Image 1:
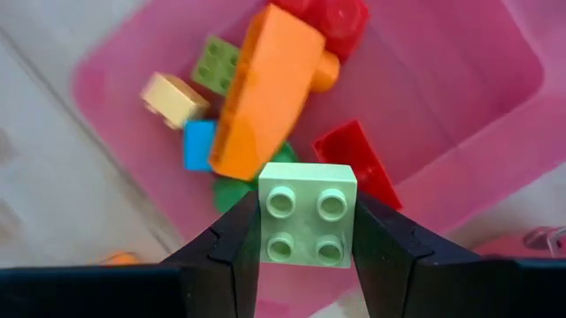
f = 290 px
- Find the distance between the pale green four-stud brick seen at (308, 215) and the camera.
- 95 millimetres.
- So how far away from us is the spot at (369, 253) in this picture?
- 83 millimetres.
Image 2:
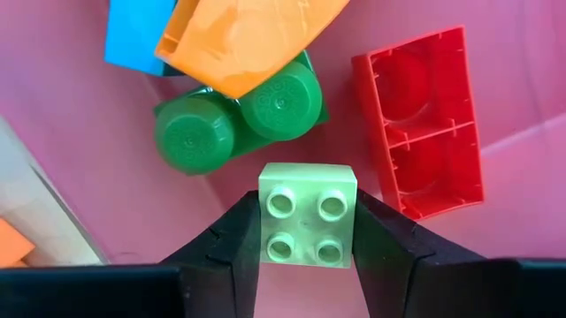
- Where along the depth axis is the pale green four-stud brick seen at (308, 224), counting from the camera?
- 95 millimetres.
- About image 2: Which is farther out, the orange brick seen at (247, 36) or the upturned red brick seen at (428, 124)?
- The upturned red brick.
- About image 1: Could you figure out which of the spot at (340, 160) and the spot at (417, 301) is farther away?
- The spot at (340, 160).
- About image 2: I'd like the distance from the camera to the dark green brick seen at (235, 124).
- 98 millimetres.
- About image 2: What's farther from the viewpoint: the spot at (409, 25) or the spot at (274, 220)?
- The spot at (409, 25).
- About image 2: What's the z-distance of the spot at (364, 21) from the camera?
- 124 millimetres.
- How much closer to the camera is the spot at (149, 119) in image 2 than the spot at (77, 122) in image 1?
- 92 millimetres.
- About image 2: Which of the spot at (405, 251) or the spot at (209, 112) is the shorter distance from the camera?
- The spot at (405, 251).
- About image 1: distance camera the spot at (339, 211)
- 93 millimetres.
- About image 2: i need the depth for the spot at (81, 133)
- 133 millimetres.
